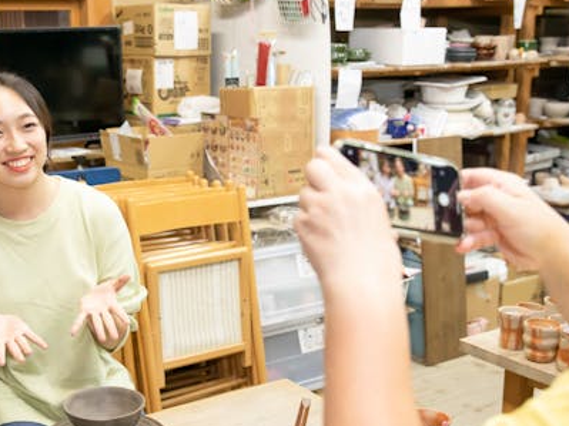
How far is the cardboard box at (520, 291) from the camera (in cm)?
426.6
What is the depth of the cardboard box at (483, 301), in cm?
410.2
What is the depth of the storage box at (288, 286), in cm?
327.0
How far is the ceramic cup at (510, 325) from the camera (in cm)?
210.7
